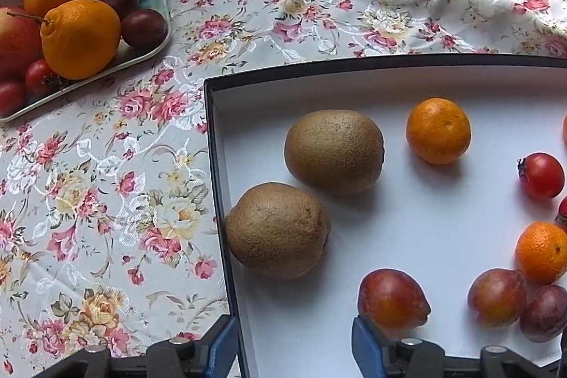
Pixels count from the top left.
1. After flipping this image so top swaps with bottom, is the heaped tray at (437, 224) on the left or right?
right
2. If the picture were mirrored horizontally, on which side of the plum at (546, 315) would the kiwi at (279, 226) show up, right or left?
right
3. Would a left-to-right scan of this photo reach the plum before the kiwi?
no
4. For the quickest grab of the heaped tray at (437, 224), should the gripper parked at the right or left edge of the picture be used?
right
